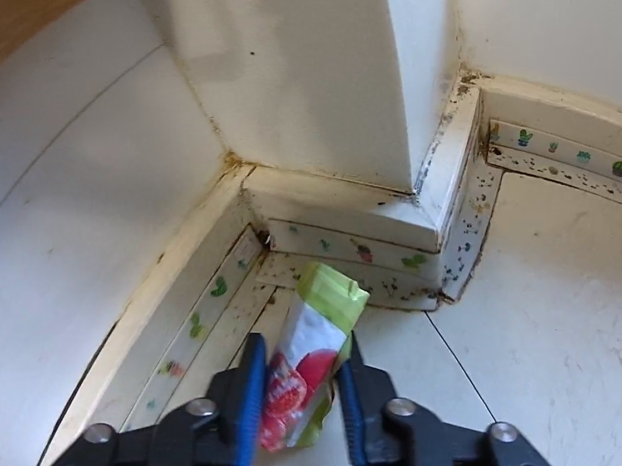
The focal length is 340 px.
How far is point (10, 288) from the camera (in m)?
0.093
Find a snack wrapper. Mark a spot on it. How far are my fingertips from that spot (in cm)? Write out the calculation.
Where the fingertips would meet: pixel (294, 346), depth ≈ 13.1 cm
Snack wrapper: pixel (328, 303), depth ≈ 10.6 cm
Forward = object depth − fingertip depth = 10.6 − 13.1 = -2.5 cm
Right of the fingertips ≈ 1.1 cm
Down from the fingertips ≈ -2.0 cm
Straight-line distance = √(forward² + right² + down²) = √((-2.5)² + 1.1² + (-2.0)²) = 3.4 cm
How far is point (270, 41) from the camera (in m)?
0.121
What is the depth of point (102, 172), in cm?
11.8
